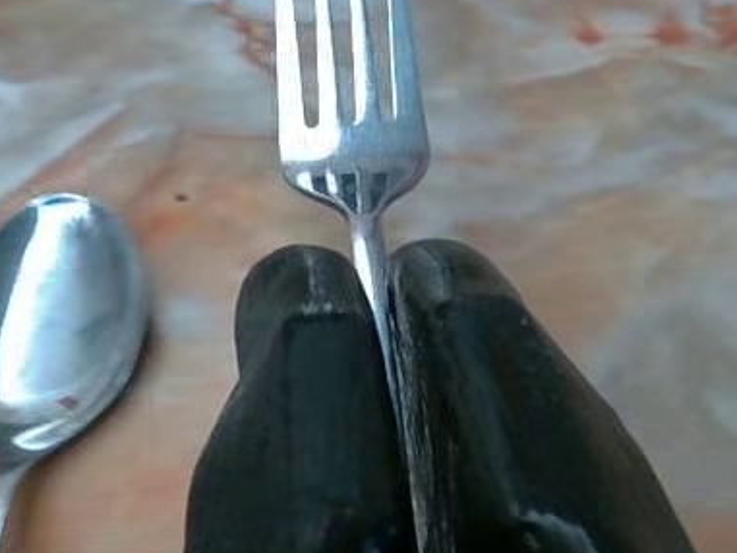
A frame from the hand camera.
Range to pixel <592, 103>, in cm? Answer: Around 20.9 cm.
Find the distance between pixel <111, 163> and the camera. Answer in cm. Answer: Maybe 20.0 cm.
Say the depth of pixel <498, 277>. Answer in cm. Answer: It's about 9.0 cm away.
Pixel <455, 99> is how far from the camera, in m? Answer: Approximately 0.214 m.
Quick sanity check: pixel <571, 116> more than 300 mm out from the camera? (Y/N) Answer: N
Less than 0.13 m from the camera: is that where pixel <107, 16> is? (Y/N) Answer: N
